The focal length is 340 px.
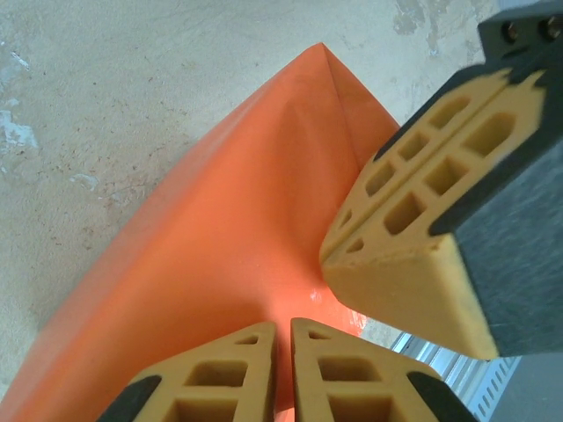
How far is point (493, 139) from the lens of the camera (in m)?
0.074

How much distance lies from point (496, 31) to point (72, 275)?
0.763ft

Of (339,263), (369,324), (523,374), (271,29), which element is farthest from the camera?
(523,374)

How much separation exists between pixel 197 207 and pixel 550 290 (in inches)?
3.16

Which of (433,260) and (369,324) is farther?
(369,324)

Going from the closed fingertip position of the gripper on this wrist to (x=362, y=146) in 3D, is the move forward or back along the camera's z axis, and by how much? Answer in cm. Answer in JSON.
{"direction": "forward", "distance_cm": 2.1}

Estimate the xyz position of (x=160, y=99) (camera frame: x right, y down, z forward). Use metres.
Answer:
(-0.081, -0.075, 0.237)

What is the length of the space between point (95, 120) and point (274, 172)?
16.9cm

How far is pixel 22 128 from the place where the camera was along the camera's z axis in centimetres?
19.7

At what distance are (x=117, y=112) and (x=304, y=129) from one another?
0.548 feet

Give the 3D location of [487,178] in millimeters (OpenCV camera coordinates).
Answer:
(39, -6, 63)

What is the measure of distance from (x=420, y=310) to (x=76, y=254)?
19.9cm

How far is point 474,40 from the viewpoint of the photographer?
0.432 metres

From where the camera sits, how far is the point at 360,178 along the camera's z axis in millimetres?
105

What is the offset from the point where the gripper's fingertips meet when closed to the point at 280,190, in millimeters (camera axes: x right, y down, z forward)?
(0, -40, 6)

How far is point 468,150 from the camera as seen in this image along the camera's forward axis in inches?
2.84

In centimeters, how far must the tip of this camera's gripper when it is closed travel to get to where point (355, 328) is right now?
2.5

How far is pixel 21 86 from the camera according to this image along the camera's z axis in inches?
7.82

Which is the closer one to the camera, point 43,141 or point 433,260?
point 433,260

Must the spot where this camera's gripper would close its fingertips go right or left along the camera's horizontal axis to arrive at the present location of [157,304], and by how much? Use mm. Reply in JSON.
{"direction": "left", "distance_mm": 30}

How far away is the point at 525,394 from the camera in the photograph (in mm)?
407

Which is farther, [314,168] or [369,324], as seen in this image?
[369,324]

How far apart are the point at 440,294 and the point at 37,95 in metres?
0.237

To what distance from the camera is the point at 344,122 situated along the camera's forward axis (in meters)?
0.113

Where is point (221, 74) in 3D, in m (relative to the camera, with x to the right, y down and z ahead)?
(-0.043, -0.102, 0.260)

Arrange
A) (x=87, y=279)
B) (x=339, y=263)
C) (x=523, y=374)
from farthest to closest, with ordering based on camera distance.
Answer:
1. (x=523, y=374)
2. (x=87, y=279)
3. (x=339, y=263)

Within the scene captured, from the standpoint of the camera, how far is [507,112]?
2.73 inches
